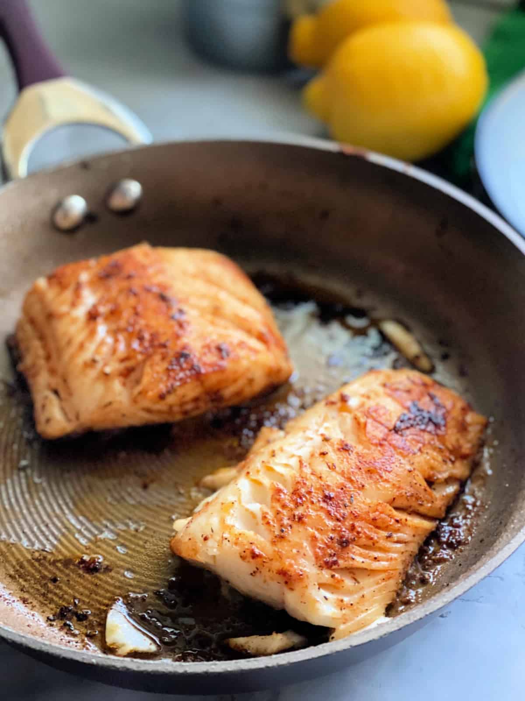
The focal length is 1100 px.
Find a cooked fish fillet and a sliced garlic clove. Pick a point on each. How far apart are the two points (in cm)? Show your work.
Cooked fish fillet: at (339, 500), depth ≈ 35.4 cm
Sliced garlic clove: at (127, 634), depth ≈ 35.2 cm
Offset across the image ≈ 8.0 cm
Depth offset = 35.4 - 35.2 = 0.2 cm
Distance = √(offset across the image² + depth offset²) = √(8.0² + 0.2²) = 8.0 cm
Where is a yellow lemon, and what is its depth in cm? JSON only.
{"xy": [400, 87], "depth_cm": 49.5}
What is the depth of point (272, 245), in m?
0.497
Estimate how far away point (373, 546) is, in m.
0.351
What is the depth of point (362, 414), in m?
0.379
